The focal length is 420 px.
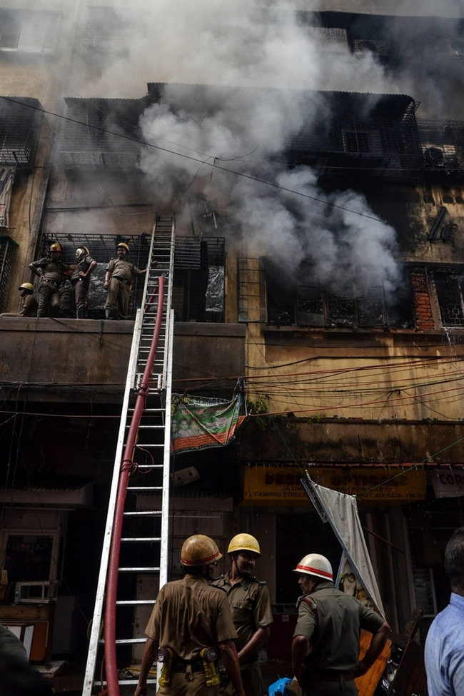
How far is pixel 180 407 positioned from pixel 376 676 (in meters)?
4.25

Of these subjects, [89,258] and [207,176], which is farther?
[207,176]

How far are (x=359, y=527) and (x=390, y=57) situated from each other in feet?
46.0

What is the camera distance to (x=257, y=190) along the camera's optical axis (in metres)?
10.3

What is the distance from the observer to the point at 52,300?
8.26 meters

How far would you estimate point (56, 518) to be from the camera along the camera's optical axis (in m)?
8.03

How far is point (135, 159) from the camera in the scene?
10.3 m

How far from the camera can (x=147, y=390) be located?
5.15 metres

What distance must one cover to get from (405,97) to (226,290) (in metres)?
6.93

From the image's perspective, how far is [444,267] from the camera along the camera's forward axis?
995cm

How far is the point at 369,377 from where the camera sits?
28.7ft

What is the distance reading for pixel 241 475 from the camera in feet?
24.7

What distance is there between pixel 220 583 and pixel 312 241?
7.92 meters

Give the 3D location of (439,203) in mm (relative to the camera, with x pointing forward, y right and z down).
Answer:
(10680, 5248, -3667)

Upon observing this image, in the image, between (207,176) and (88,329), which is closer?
(88,329)

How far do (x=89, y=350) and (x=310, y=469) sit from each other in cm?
438

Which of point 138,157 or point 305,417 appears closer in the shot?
point 305,417

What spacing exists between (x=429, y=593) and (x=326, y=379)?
4.56 metres

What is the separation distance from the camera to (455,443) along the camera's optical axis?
7.54m

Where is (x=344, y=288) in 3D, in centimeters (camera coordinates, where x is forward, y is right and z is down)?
(977, 260, -139)

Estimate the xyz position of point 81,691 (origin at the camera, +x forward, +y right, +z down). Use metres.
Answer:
(6.46, -2.31, 5.26)
